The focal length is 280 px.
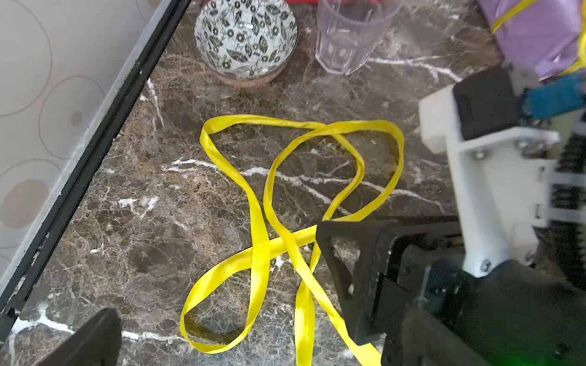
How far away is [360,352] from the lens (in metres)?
0.28

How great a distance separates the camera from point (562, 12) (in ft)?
1.02

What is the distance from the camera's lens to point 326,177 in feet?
1.07

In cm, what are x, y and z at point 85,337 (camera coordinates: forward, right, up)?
(7.5, -5.8, -4.0)

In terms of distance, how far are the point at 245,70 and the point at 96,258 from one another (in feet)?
0.85

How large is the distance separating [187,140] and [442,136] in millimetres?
261

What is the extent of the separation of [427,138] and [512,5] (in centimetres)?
31.6

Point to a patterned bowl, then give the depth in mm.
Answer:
[245,35], 345 mm

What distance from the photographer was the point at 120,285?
27.8cm

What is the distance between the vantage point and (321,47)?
1.087ft

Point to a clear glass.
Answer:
(357,16)

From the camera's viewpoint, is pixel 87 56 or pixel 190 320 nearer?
pixel 190 320

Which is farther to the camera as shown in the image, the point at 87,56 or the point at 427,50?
the point at 427,50

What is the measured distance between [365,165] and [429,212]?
0.08m

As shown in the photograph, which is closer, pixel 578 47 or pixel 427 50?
pixel 578 47

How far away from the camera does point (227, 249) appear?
29.7 centimetres

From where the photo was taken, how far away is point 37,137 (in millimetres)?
287

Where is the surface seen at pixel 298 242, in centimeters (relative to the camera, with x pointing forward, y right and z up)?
(29.8, 0.4, -5.6)

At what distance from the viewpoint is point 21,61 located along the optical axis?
0.24 meters
